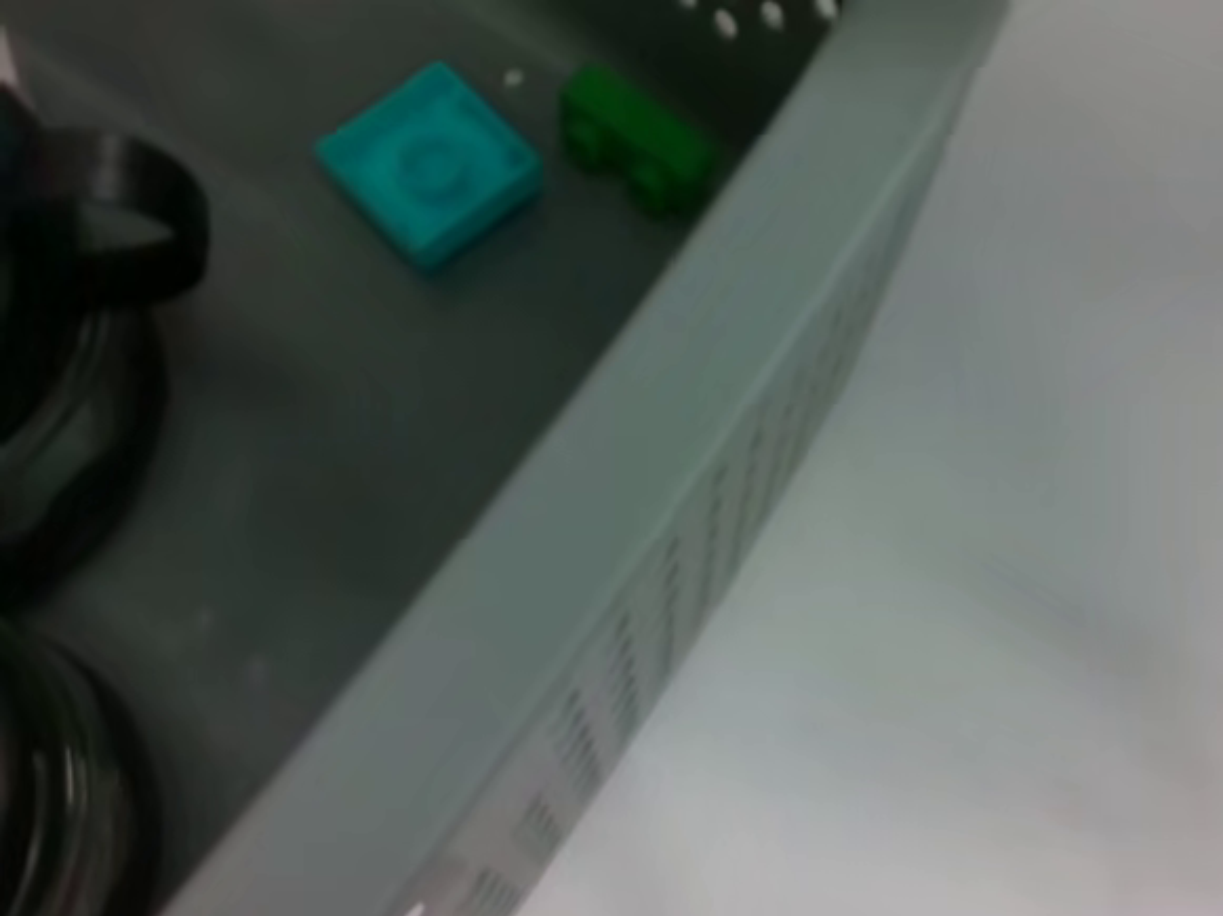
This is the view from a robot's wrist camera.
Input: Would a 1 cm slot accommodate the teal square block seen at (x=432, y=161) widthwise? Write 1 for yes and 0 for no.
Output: 0
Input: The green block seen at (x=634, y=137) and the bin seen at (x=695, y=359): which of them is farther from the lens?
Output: The green block.
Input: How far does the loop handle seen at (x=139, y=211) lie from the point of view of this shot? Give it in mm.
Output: About 168 mm.
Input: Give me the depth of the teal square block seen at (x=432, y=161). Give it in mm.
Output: About 257 mm.
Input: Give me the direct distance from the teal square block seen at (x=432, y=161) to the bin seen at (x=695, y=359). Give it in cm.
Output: About 18.8 cm.
